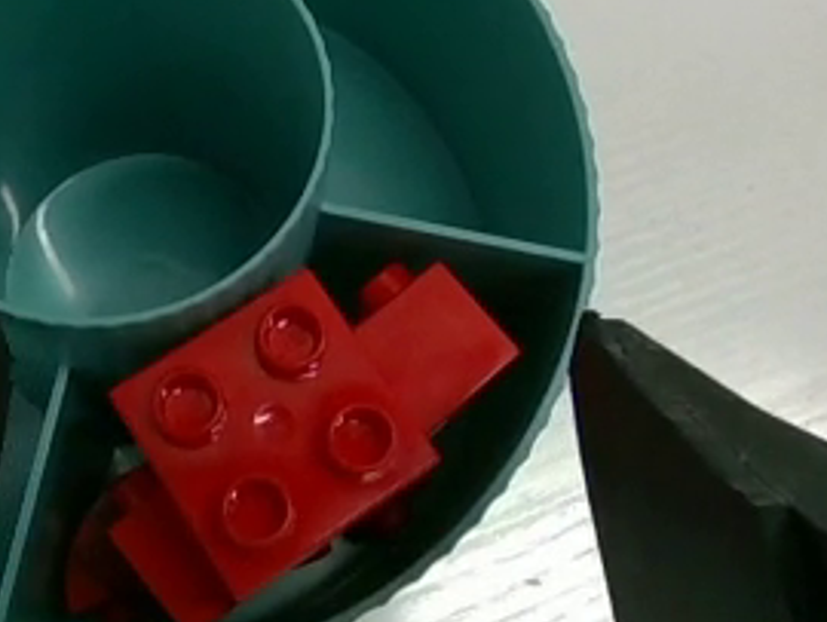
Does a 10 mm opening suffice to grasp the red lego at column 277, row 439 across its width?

no

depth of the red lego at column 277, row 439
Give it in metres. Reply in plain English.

The red lego at column 277, row 439 sits 0.154 m from the camera.

